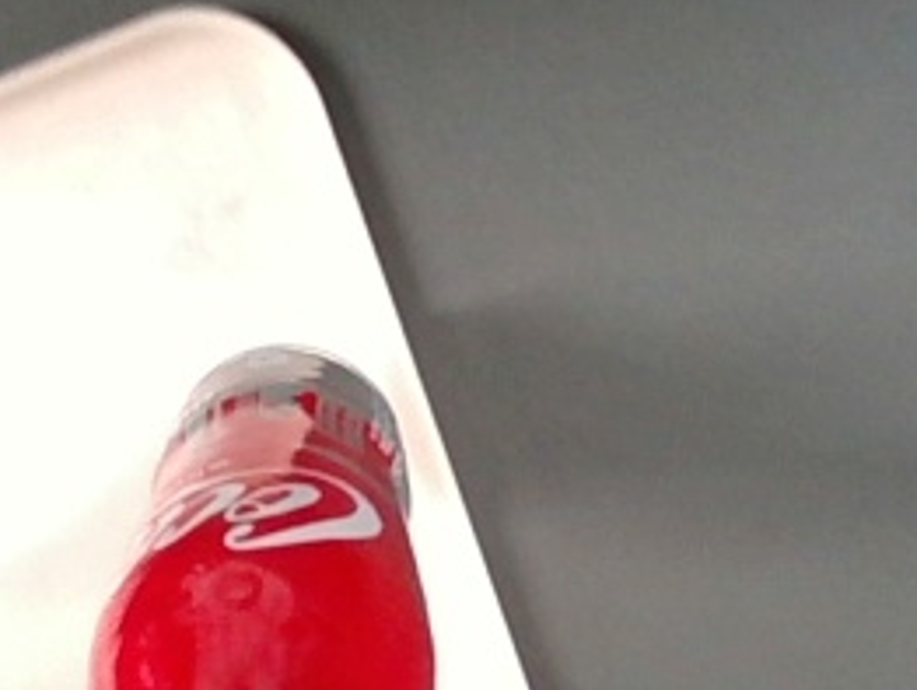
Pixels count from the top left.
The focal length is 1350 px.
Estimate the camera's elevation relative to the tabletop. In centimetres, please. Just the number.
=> 35.7
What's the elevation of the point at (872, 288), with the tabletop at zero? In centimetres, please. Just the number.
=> 0.0
